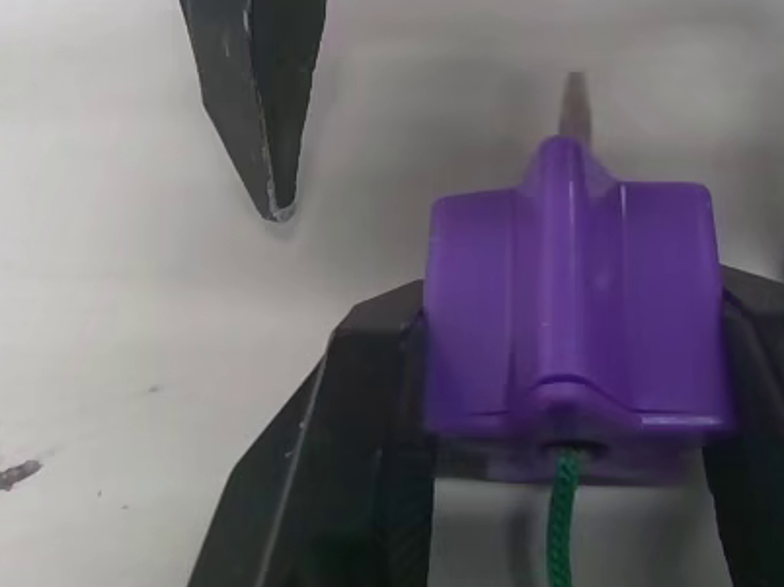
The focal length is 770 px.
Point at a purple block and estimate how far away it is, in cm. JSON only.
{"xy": [574, 314], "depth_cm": 7.2}
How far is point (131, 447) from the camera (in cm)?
9.2
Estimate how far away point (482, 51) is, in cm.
12.9
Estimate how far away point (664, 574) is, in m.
0.084
